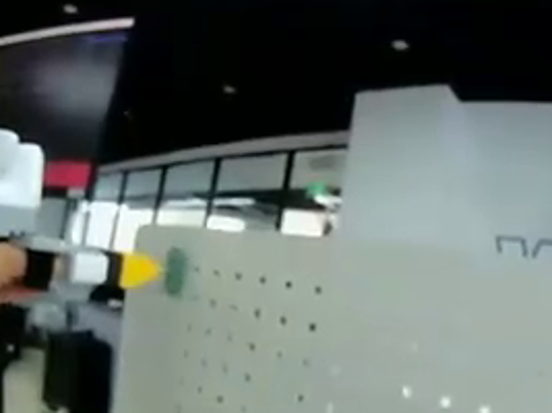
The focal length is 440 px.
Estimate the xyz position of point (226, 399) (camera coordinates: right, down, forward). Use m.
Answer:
(-0.041, 0.154, 0.325)

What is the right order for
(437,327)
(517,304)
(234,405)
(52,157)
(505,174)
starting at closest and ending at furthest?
(517,304), (437,327), (234,405), (52,157), (505,174)

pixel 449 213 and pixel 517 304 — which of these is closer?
pixel 517 304

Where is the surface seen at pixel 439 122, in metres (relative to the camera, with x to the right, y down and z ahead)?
(1.085, -0.598, 2.791)

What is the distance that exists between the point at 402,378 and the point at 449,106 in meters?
2.890

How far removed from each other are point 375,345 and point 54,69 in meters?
0.772

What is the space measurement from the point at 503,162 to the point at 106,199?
4.759 meters

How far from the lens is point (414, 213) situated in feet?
8.996

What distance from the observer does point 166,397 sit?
37.2cm

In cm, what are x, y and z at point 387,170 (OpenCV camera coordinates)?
(75.4, -26.2, 292.8)

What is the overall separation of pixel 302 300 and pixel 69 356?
2.689 m

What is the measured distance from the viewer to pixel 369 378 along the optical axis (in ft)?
0.843

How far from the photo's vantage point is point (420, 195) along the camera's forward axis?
2.751 metres

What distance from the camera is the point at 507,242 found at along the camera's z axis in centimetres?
241.4

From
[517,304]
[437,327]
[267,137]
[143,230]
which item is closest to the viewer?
[517,304]

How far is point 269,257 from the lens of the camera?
33.1cm

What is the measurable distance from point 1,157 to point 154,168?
18.108 feet

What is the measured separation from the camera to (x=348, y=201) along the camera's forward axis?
9.938ft

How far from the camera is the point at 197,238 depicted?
39.0 centimetres

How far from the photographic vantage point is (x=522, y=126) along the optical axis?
2529mm

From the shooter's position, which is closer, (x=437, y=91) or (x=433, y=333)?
(x=433, y=333)

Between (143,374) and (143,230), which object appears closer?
(143,374)

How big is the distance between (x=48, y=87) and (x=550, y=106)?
282.6 centimetres
